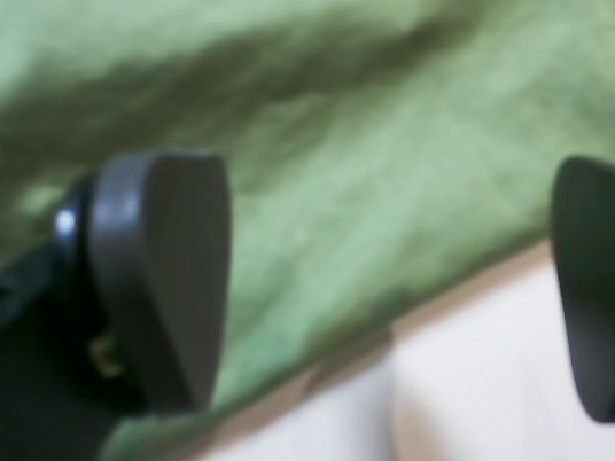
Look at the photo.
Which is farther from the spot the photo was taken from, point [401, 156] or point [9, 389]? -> point [401, 156]
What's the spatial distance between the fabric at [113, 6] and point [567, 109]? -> 12.8 centimetres
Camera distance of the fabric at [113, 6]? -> 18.0 centimetres
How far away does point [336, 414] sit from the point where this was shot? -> 16.7 centimetres
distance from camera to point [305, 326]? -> 16.9 centimetres
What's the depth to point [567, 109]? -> 17.2 centimetres
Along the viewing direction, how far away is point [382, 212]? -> 17.2 centimetres
